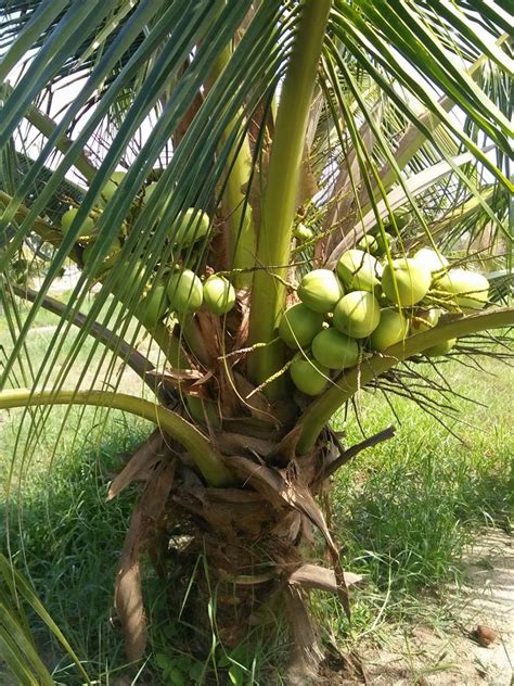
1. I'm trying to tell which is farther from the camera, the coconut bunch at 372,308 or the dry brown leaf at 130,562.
The dry brown leaf
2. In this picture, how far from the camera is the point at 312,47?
3.17 metres
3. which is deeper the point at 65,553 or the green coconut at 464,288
The point at 65,553
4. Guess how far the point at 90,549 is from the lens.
5.92 metres
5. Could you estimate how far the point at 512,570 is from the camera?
6.22 metres
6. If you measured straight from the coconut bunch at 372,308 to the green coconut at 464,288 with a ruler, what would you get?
0.36 metres
